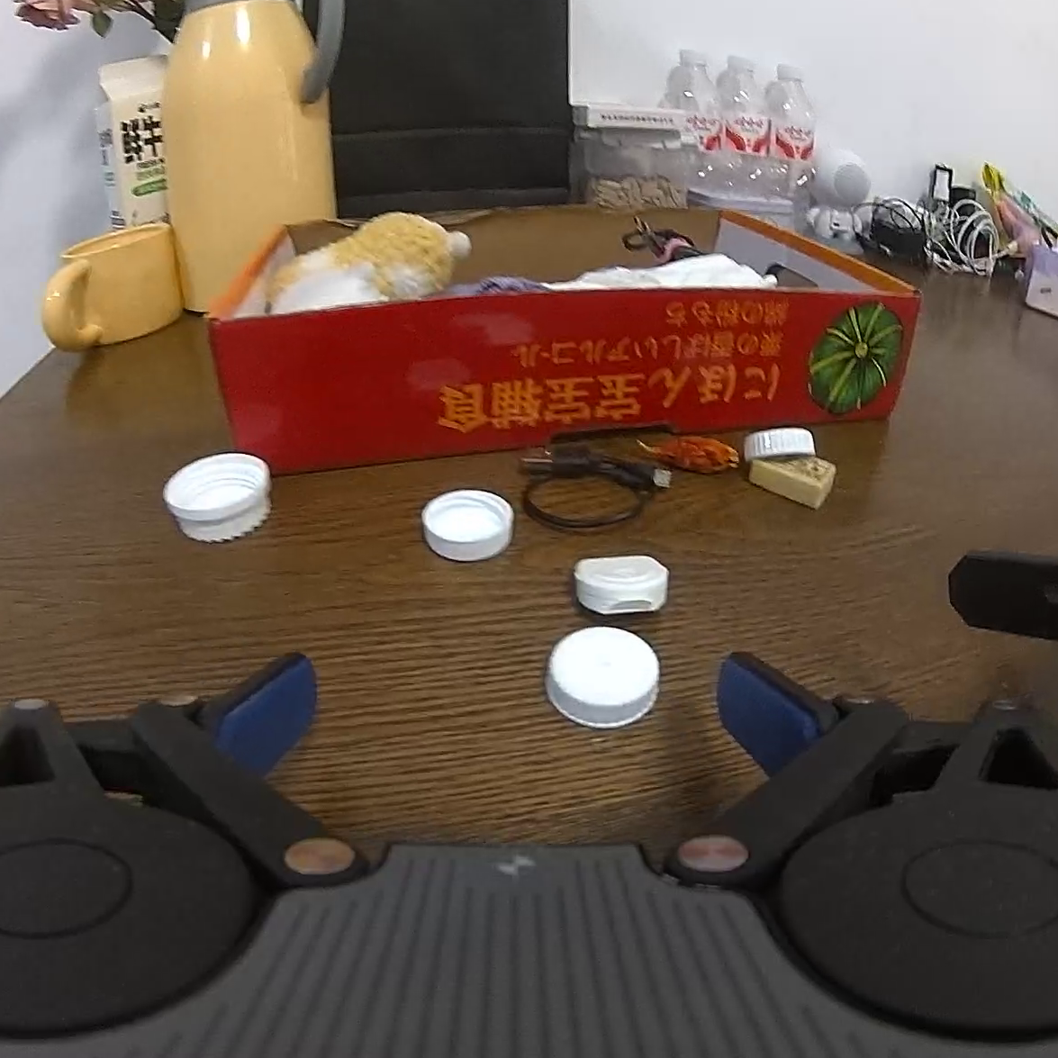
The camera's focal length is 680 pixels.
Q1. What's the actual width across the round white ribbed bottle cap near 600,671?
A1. 2.9 cm

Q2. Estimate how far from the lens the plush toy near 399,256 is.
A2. 32.3 cm

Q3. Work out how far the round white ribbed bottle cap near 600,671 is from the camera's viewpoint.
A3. 17.2 cm

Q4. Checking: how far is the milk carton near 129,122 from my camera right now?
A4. 44.5 cm

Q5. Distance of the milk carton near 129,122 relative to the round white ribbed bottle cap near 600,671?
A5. 58.1 cm

